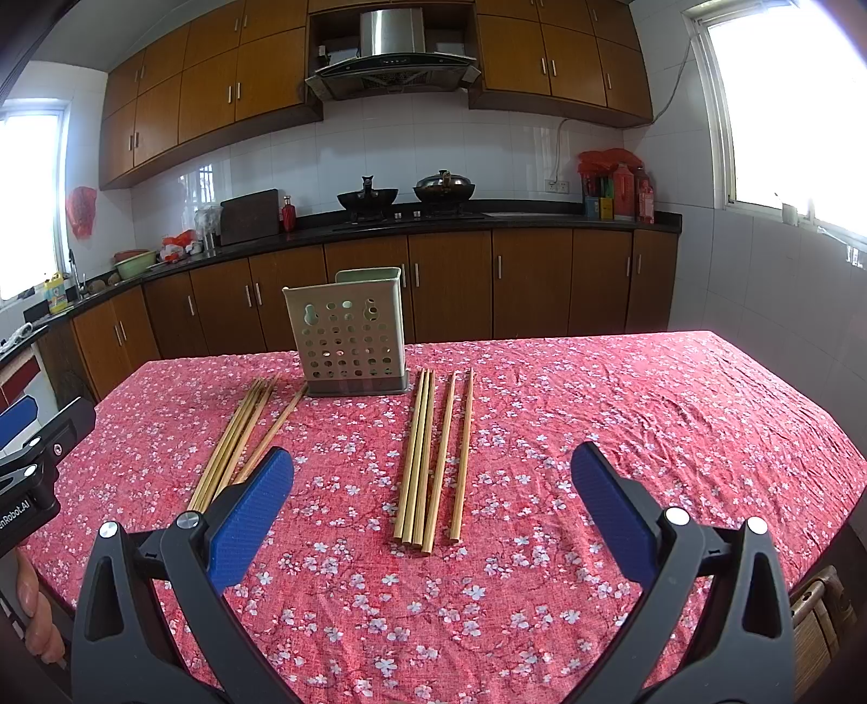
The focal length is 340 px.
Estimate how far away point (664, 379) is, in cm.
39.1
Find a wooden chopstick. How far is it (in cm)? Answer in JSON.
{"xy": [450, 399], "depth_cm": 37.6}
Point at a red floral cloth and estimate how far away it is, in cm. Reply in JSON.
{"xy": [507, 614], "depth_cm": 15.6}
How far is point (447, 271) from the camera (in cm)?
147.5
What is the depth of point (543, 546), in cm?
20.1
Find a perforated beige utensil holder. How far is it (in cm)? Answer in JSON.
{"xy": [347, 324], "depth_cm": 36.3}
